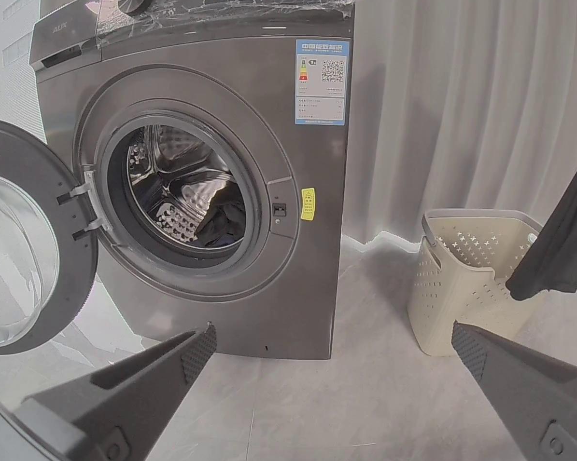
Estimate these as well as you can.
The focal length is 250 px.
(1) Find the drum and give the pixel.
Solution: x=180, y=194
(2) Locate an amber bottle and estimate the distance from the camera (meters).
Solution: not in frame
